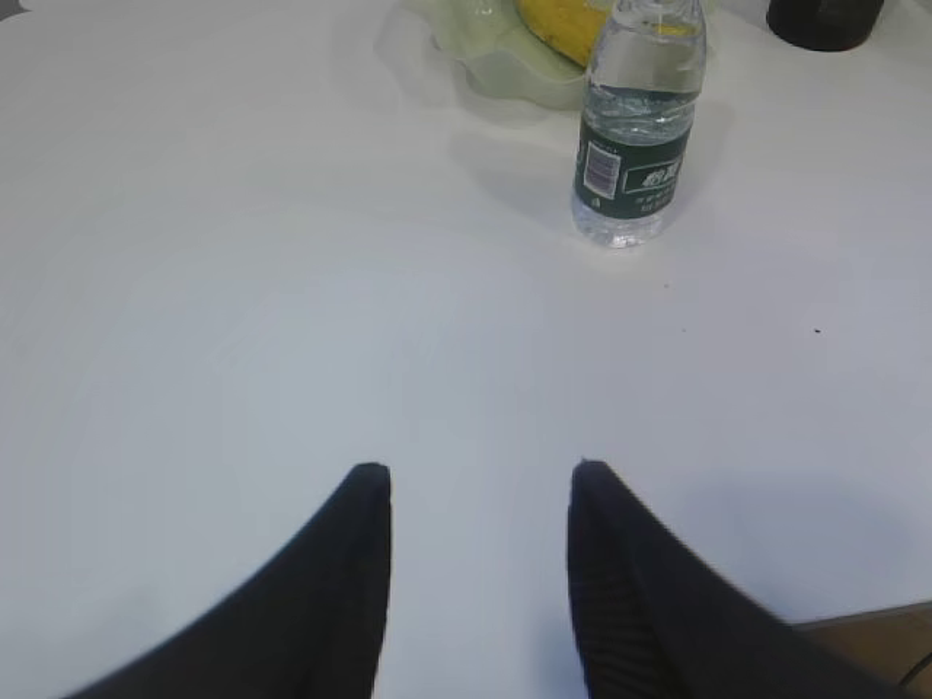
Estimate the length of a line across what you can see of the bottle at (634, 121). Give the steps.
True size: about 5.5 cm
Opposite edges: (583, 115), (689, 128)
Size in the image = sqrt((689 - 583)^2 + (128 - 115)^2) = 107 px
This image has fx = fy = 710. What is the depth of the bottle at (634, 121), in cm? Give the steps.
Depth = focal length * true size / size in the image = 710 * 5.5 / 107 = 36.5 cm
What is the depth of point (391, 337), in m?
0.407
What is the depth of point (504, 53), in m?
0.560
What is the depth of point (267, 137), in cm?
51.2
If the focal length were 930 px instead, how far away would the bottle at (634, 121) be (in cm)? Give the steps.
Depth = focal length * true size / size in the image = 930 * 5.5 / 107 = 47.8 cm
